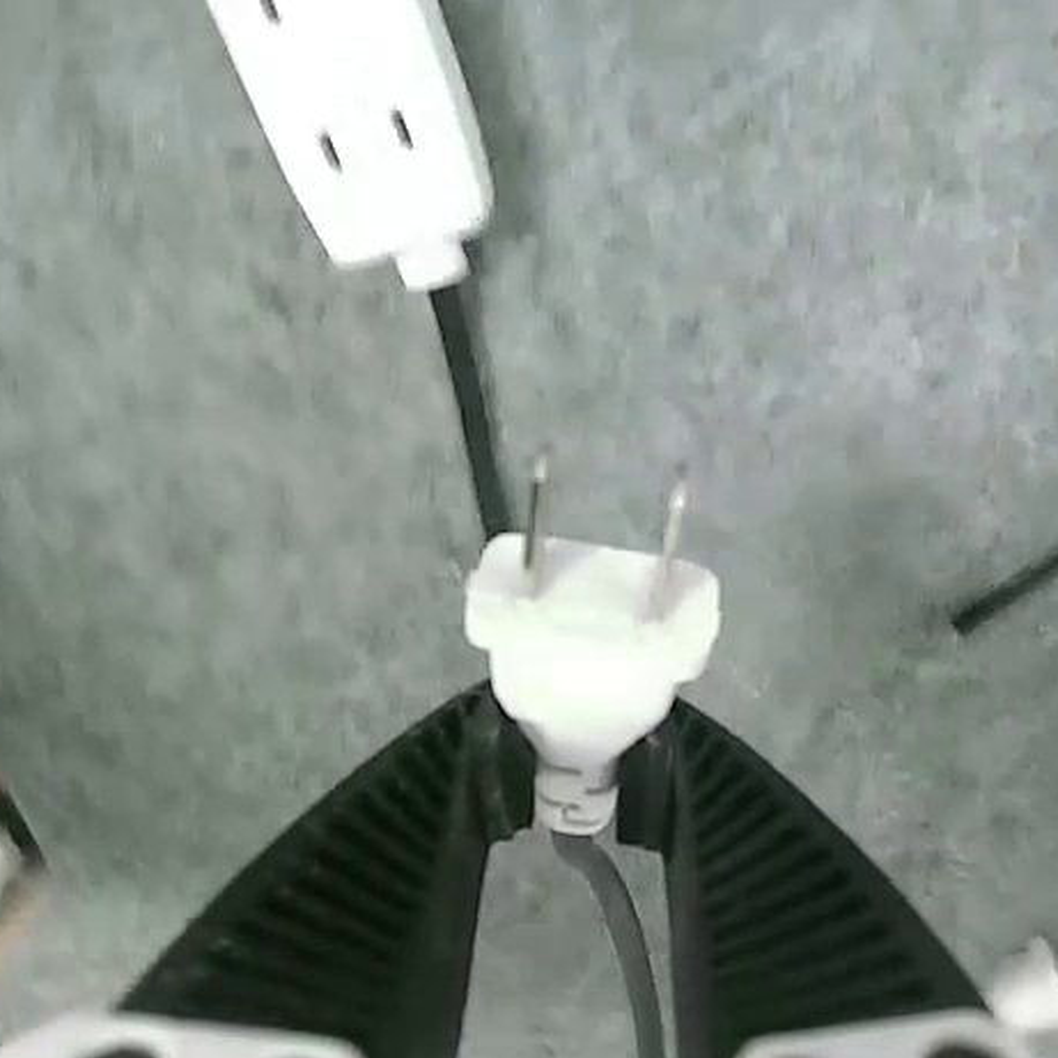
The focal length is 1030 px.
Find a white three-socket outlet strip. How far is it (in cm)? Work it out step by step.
Location: (352, 115)
Edge pixels: (278, 164), (464, 84)
Size in the image = sqrt((464 - 278)^2 + (164 - 84)^2) = 202 px
Real size: about 3.2 cm
Depth = focal length * real size / size in the image = 1030 * 3.2 / 202 = 16.3 cm
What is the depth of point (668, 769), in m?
0.118
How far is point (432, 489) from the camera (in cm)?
20.6
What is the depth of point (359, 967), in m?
0.086
